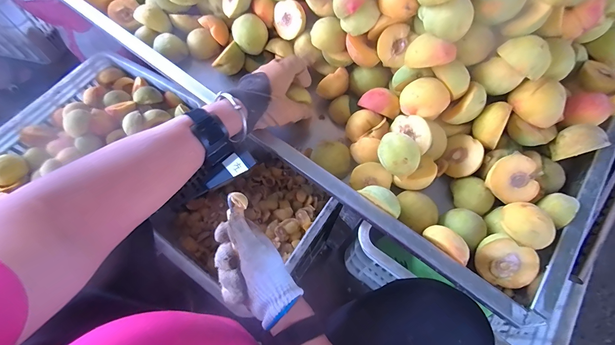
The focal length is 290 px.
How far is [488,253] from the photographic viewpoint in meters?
0.362

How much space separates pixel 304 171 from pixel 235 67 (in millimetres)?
250

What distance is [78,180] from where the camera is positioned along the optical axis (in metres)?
0.263

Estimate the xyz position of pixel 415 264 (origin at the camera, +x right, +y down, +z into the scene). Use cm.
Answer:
(20.7, 17.7, 56.6)

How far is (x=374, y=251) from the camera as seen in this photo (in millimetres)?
522

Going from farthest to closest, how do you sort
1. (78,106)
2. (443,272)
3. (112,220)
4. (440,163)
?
(78,106)
(440,163)
(443,272)
(112,220)

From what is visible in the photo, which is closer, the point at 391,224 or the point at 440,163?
the point at 391,224

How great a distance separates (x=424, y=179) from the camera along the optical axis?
0.395 metres

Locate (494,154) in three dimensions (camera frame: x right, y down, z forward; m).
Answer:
(0.262, -0.026, 0.414)

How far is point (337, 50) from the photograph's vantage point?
1.550 ft

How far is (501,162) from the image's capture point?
393 mm

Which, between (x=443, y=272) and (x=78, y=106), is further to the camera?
(x=78, y=106)

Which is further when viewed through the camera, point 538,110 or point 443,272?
point 538,110

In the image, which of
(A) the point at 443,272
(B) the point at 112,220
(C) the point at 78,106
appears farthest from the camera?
(C) the point at 78,106

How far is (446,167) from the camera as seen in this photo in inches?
16.75

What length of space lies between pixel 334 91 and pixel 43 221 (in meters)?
0.397

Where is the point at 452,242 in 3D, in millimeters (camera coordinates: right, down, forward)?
(169, 82, 343)

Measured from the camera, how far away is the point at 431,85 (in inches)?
15.55

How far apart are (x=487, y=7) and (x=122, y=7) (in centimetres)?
62.9

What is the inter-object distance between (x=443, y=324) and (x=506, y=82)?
0.334 m

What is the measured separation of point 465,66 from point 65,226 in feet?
1.632

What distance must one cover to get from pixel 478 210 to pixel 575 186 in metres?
0.138

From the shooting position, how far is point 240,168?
0.369 meters
